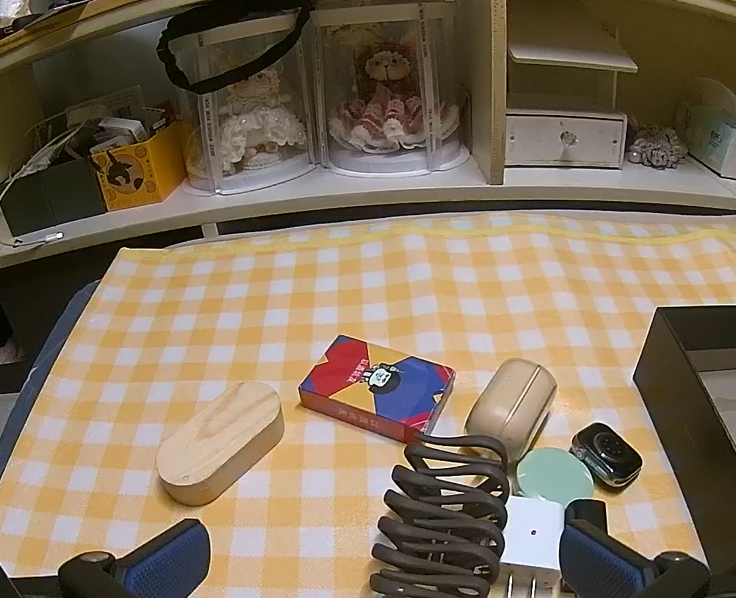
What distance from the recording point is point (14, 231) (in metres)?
0.623

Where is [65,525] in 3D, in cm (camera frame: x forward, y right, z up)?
(27.1, -19.1, -13.1)

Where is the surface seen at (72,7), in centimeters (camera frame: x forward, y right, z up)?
(42.8, -29.7, 31.7)

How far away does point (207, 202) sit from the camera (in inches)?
24.37

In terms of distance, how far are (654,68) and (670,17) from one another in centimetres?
10.1

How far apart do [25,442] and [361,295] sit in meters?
0.288

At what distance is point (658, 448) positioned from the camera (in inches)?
11.87

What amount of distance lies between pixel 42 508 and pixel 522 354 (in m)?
0.355

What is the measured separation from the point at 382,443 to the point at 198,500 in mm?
119

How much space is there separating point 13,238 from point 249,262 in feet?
1.353

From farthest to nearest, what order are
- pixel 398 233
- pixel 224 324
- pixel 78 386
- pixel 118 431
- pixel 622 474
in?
pixel 398 233
pixel 224 324
pixel 78 386
pixel 118 431
pixel 622 474

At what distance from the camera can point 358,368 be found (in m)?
0.351

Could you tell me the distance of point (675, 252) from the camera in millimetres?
485

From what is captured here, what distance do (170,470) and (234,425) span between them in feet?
0.162

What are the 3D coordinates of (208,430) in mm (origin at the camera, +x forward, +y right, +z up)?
(310, -99, -78)

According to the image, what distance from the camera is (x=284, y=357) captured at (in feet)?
1.280

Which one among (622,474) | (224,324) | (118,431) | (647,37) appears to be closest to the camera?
(622,474)

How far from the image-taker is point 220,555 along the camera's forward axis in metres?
0.266

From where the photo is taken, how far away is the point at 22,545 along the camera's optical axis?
25.4 centimetres

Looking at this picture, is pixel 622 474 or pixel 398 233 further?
pixel 398 233

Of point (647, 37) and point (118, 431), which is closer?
point (118, 431)

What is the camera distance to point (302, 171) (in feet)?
2.129

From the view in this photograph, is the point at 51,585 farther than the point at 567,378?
No
